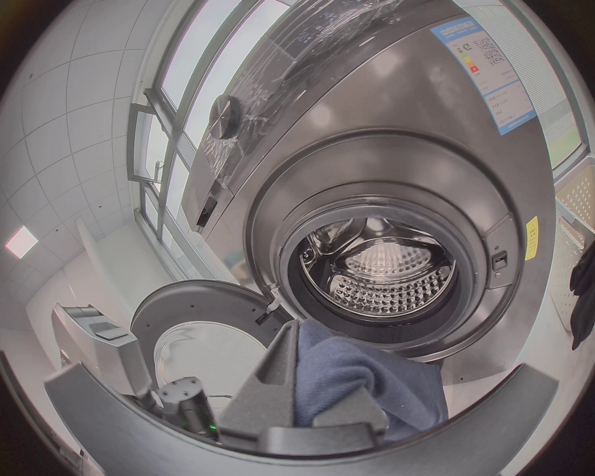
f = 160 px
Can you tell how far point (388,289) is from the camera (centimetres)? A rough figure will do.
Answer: 44
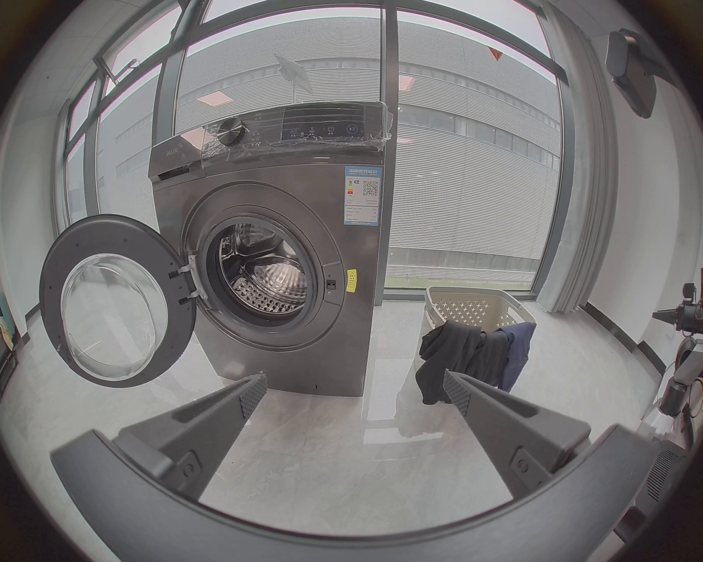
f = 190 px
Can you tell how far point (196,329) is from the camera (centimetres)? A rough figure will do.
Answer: 52
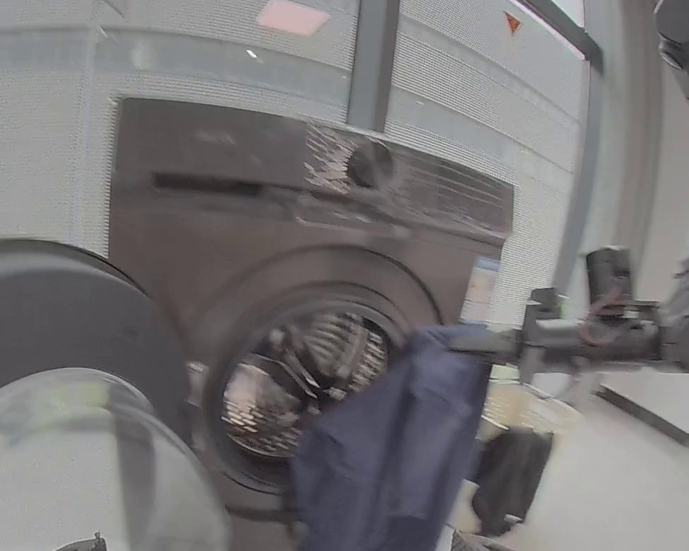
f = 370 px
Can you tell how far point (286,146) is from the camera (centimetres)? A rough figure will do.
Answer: 41
